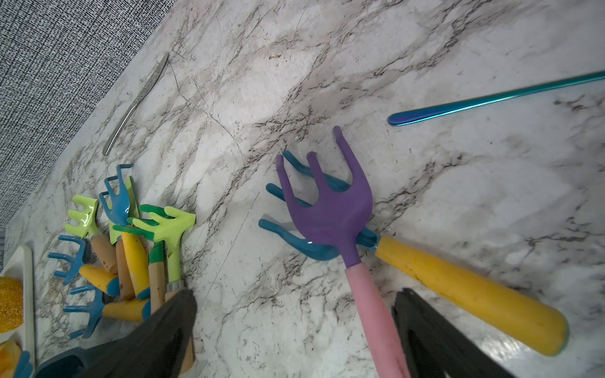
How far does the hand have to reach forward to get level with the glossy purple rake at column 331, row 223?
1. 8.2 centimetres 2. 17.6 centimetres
1
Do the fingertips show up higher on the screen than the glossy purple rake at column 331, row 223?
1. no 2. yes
1
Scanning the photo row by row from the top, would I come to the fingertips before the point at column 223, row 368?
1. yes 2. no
1
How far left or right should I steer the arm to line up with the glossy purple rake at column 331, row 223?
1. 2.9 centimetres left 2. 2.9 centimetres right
2
